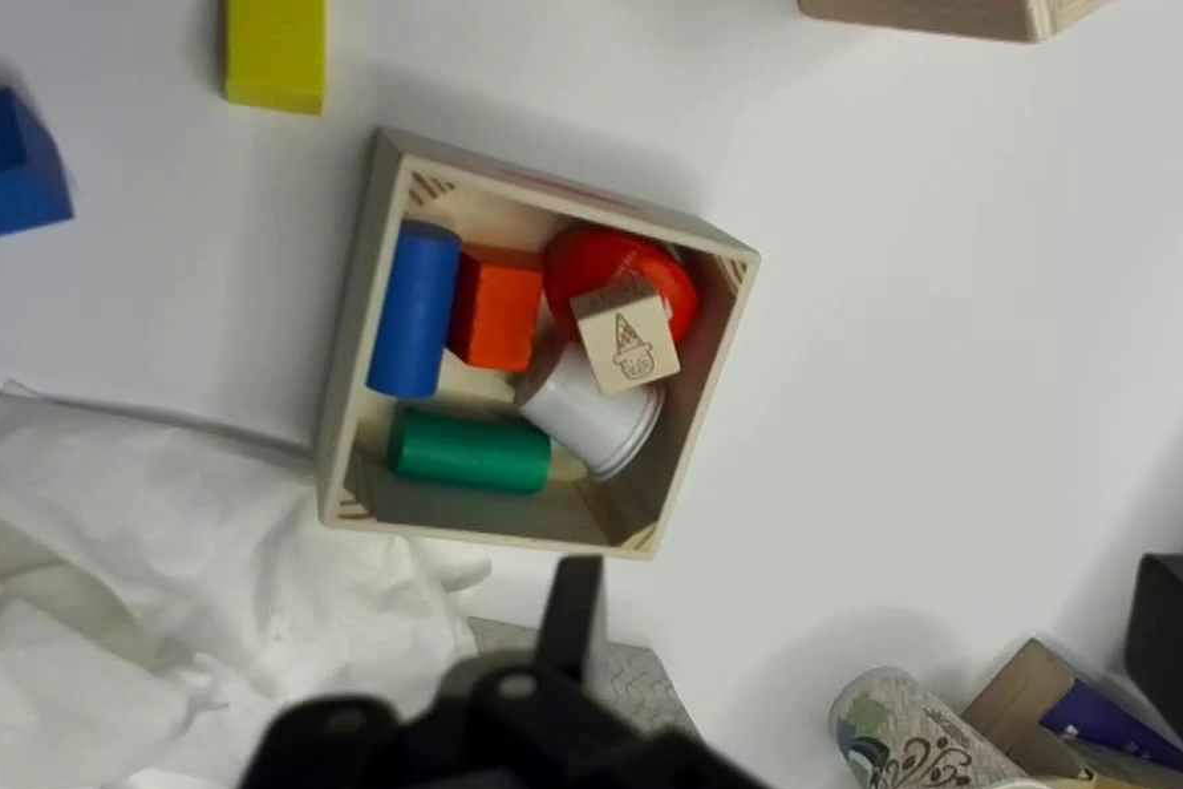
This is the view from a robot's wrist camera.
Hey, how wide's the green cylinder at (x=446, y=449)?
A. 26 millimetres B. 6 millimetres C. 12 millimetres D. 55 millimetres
A
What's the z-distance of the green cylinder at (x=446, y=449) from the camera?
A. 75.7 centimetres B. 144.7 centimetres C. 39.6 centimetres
C
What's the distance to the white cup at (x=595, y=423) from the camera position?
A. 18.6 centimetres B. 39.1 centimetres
B
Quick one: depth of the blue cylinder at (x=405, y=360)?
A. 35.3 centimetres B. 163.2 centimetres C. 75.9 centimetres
A
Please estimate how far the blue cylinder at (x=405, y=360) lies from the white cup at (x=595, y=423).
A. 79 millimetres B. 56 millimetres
A
